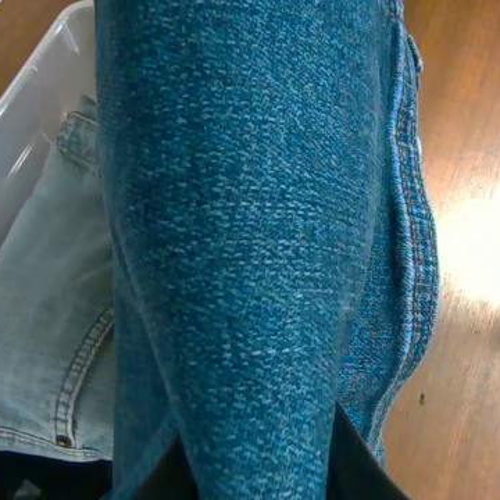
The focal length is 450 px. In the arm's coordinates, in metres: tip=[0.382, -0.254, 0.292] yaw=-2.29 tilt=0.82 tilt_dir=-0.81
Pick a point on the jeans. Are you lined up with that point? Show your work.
Jeans: at (278, 282)
Spot straight below the gripper: (267, 410)
Offset right in the picture ≈ -0.001 m
Offset up in the picture ≈ 0.019 m
Picture right, in the arm's axes = (cos(yaw), sin(yaw)) = (cos(-2.29), sin(-2.29)) = (-0.659, -0.752)
Picture up, in the arm's axes = (-sin(yaw), cos(yaw)) = (0.752, -0.659)
Move = offset right × picture right + offset up × picture up = -0.001 × (-0.659, -0.752) + 0.019 × (0.752, -0.659) = (0.015, -0.012) m
Target = tip + move = (0.382, -0.254) + (0.015, -0.012) = (0.397, -0.266) m
Length of the move = √(0.015² + (-0.012)²) = 0.019 m
Lined up (within 0.02 m)? 0.019 < 0.02, so yes
